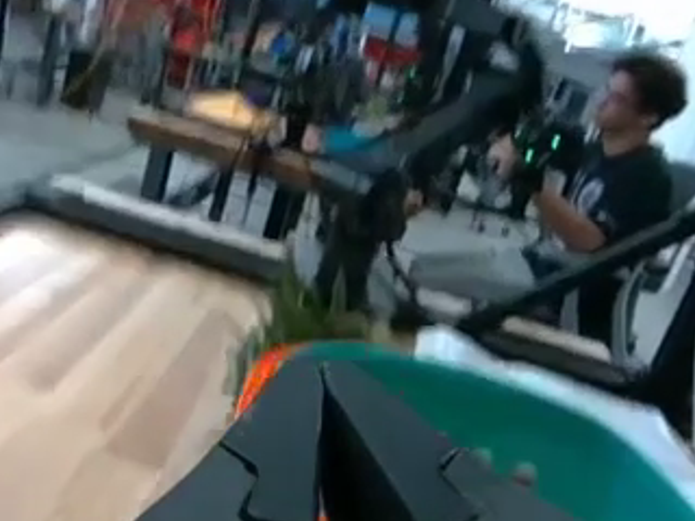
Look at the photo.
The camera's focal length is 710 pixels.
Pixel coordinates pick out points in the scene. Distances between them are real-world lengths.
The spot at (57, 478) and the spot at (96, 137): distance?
It's about 451.6 centimeters.
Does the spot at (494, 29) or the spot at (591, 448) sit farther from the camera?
My answer is the spot at (494, 29).
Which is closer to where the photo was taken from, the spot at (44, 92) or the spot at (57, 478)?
The spot at (57, 478) is closer to the camera.
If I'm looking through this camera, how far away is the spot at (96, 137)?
Roughly 451.7 centimeters.
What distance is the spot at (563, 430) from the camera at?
Somewhere near 42.2 centimeters.
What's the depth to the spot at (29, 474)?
That's 35.9 centimeters.
